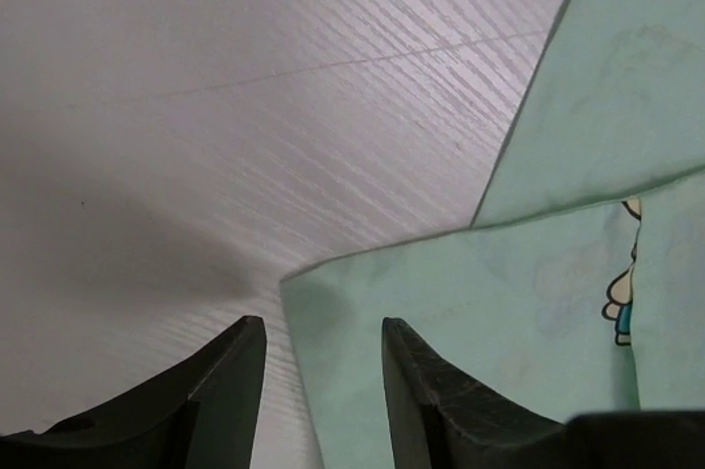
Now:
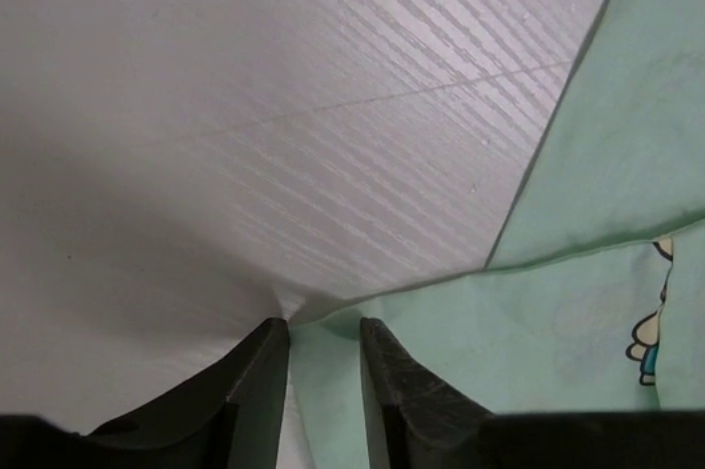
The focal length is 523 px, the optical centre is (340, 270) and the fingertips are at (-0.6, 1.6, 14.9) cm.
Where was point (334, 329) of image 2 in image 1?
[327, 281]
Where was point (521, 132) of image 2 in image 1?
[501, 96]
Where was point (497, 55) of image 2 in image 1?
[477, 22]
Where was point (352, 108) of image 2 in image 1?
[345, 68]
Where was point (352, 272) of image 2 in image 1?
[344, 226]
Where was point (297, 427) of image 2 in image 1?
[294, 379]
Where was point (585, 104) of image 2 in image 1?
[560, 71]
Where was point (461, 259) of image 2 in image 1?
[448, 216]
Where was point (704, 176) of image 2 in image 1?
[669, 142]
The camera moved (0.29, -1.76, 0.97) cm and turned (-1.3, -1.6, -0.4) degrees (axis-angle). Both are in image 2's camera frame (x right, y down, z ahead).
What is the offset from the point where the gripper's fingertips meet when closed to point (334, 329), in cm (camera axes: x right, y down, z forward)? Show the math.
In image 1: (327, 281)
Lens distortion: small
Without the rotation = (327, 281) rotated by (1.3, 1.6, 0.4) degrees = (342, 269)
Shift in y = 269 - 329 = -60 px
Pixels from centre = 269 - 270 = -1 px
Depth = (focal length * move down - pixels from centre * move ahead) / shift = (523 * (-1.76) - (-1) * 0.97) / (-60) = (-920.48 - (-0.97)) / (-60) = -919.51 / (-60) = 15.3 cm
Right of the camera = (x - centre x) * depth / focal length = (334 - 340) * 15.3 / 523 = -0.2 cm
Down from the camera = (y - centre y) * depth / focal length = (329 - 270) * 15.3 / 523 = 1.7 cm
From the fingertips = (right, down, depth) - fingertips = (-0.2, 1.7, 15.3) - (-0.6, 1.6, 14.9) = (0.4, 0.1, 0.4) cm
Between the fingers? yes
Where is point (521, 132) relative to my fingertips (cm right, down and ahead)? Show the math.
In image 1: (501, 96)
Lens distortion: small
Without the rotation = (501, 96) rotated by (1.3, 1.6, 0.4) degrees = (520, 82)
Shift in y = 82 - 132 = -50 px
Pixels from centre = 82 - 270 = -188 px
Depth = (focal length * move down - pixels from centre * move ahead) / shift = (523 * (-1.76) - (-188) * 0.97) / (-50) = (-920.48 - (-182.36)) / (-50) = -738.12 / (-50) = 14.8 cm
Right of the camera = (x - centre x) * depth / focal length = (521 - 340) * 14.8 / 523 = 5.1 cm
Down from the camera = (y - centre y) * depth / focal length = (132 - 270) * 14.8 / 523 = -3.9 cm
From the fingertips = (right, down, depth) - fingertips = (5.1, -3.9, 14.8) - (-0.6, 1.6, 14.9) = (5.7, -5.5, -0.1) cm
Between the fingers? no
